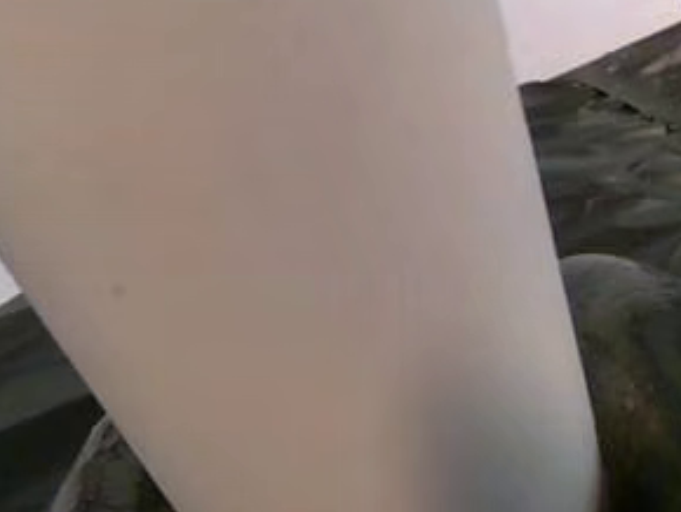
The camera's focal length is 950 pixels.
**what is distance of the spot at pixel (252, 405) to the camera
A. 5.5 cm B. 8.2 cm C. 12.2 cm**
A

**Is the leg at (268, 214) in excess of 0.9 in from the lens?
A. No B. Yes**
B

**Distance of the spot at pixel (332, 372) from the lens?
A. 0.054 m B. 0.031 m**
A

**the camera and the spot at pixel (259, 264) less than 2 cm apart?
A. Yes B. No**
B

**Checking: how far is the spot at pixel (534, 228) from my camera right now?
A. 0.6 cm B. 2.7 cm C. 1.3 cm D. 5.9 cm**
D

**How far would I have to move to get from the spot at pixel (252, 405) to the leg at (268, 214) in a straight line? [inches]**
0.5 in

